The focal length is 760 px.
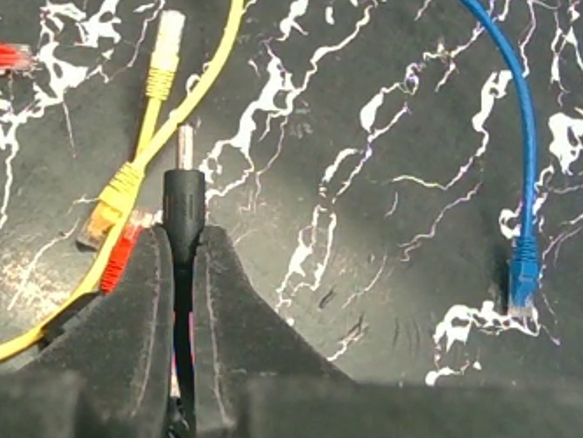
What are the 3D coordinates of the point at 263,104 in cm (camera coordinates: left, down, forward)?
(1.6, -6.4, 41.7)

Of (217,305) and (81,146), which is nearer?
(217,305)

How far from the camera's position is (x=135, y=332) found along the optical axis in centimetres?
9.1

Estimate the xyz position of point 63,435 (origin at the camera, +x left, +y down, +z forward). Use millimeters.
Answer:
(11, 11, 37)

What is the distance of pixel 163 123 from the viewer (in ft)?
1.287

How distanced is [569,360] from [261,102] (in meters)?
0.217

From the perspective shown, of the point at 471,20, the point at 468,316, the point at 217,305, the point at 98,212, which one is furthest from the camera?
the point at 471,20

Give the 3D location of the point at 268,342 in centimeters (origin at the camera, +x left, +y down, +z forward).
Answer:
(0.3, 1.4, 9.0)

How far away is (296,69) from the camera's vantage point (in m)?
0.432

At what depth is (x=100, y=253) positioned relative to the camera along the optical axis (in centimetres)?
35.7

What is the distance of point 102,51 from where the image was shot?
1.285ft

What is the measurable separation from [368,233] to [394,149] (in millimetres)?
55

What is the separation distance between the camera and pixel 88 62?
387 millimetres

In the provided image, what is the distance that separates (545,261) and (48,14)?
12.16 inches

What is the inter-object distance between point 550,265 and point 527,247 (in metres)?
0.031

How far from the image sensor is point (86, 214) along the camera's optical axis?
14.34 inches

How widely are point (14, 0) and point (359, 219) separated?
21.9 cm

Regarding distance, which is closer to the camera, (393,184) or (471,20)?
(393,184)

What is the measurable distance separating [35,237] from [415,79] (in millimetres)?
241

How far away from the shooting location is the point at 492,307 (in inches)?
17.02

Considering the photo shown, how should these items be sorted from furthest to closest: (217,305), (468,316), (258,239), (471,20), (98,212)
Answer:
(471,20) → (468,316) → (258,239) → (98,212) → (217,305)

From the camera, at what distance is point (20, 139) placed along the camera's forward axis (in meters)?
0.362

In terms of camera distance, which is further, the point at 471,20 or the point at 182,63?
the point at 471,20
